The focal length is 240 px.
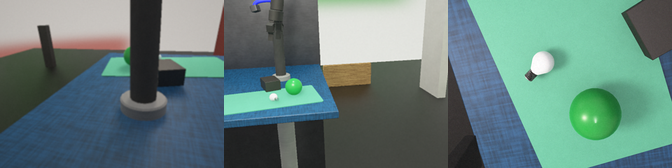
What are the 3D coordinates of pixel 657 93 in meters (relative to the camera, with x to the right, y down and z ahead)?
(0.138, 0.014, 0.329)

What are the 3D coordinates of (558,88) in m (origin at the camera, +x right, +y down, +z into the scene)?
(-0.002, 0.007, 0.345)

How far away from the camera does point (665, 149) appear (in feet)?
1.150

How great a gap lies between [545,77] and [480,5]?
5.24 inches

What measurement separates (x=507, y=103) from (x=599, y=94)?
0.151 m

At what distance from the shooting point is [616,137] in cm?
35.2

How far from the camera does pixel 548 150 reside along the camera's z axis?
372 millimetres

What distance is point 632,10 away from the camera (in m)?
0.265

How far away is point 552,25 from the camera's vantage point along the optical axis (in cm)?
32.4

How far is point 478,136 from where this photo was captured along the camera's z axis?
15.14 inches

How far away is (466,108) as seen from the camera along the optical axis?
0.375m

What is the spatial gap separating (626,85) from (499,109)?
195 millimetres

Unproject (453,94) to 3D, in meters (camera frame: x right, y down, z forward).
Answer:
(-0.603, 0.063, 1.371)

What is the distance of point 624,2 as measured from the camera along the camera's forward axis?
1.000ft

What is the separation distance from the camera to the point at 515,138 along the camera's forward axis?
0.377 metres

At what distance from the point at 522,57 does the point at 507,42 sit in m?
0.031

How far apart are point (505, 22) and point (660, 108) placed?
0.250 m
